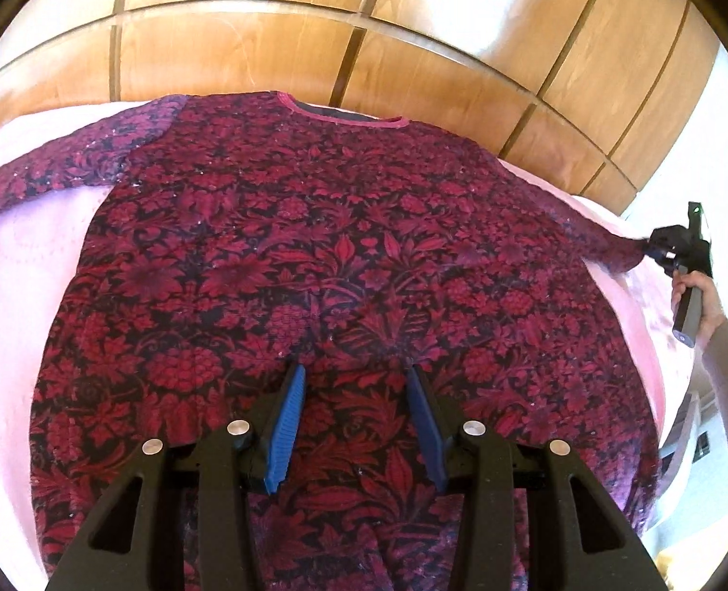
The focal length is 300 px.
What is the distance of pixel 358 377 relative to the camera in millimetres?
117

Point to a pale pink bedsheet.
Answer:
[16, 287]

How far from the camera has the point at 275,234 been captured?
0.508 ft

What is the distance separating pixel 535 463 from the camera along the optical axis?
0.064 m

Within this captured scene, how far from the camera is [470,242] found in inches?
7.79

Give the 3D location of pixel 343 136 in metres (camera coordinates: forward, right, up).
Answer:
(0.264, -0.020, 0.158)

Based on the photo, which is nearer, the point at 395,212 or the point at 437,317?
the point at 437,317

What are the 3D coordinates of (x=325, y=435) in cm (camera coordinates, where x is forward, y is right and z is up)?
(9.9, -1.4, -5.1)

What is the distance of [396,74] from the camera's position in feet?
1.438

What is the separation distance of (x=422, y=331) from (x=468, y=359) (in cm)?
2.7

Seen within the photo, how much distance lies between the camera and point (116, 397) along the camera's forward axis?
0.079 metres

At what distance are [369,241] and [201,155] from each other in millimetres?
152

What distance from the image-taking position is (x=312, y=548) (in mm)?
70

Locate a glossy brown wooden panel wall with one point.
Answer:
(309, 41)

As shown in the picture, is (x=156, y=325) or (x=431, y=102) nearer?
(x=156, y=325)

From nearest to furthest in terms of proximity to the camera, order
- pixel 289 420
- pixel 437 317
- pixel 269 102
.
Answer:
pixel 289 420 < pixel 437 317 < pixel 269 102

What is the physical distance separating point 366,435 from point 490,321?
0.095 m

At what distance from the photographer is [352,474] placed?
91 mm

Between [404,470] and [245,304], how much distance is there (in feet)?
0.312
